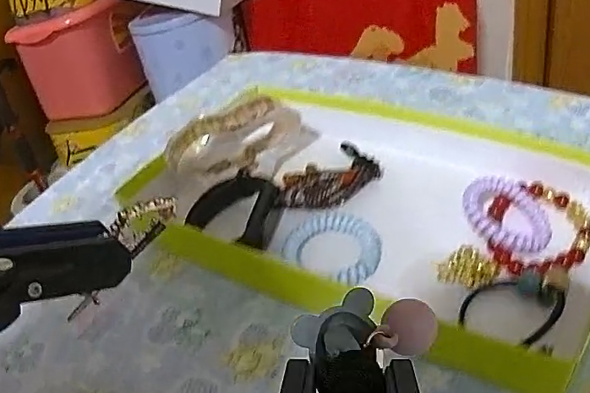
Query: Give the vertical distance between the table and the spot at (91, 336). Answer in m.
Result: 0.000
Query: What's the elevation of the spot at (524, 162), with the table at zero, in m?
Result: 0.016
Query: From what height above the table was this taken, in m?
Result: 0.197
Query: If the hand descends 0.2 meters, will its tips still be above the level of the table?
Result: Nope.
